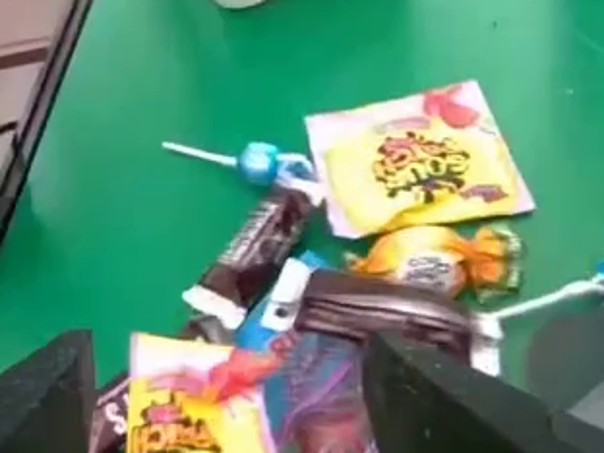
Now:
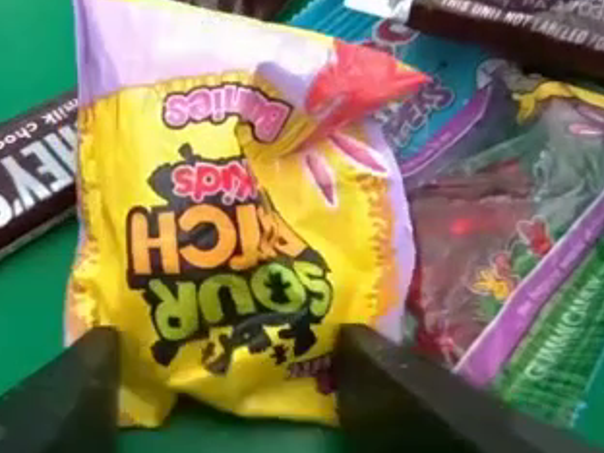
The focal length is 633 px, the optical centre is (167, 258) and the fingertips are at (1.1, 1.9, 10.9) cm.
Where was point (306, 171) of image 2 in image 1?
[225, 408]
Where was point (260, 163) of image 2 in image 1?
[196, 406]
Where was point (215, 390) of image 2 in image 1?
out of view
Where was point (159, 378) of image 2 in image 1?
out of view
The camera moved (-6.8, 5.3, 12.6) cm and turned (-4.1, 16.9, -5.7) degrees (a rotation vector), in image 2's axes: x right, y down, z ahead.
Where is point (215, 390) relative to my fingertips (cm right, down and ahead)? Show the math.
Match in image 1: out of view, so can't triangulate
Estimated depth ≈ 10.1 cm
Right of the camera = (x - centre x) * depth / focal length = (215 - 167) * 10.1 / 633 = 0.8 cm
Down from the camera = (y - centre y) * depth / focal length = (390 - 258) * 10.1 / 633 = 2.1 cm
Offset = (right, down, depth) - fingertips = (0.8, 2.1, 10.1) - (1.1, 1.9, 10.9) = (-0.3, 0.2, -0.8) cm
Would the fingertips close on that exact spot? yes
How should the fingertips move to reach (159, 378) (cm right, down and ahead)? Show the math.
Match in image 1: out of view, so can't triangulate
Estimated depth ≈ 10.3 cm
Right of the camera = (x - centre x) * depth / focal length = (159 - 167) * 10.3 / 633 = -0.1 cm
Down from the camera = (y - centre y) * depth / focal length = (378 - 258) * 10.3 / 633 = 2.0 cm
Offset = (right, down, depth) - fingertips = (-0.1, 2.0, 10.3) - (1.1, 1.9, 10.9) = (-1.2, 0.1, -0.6) cm
Would the fingertips close on that exact spot? yes
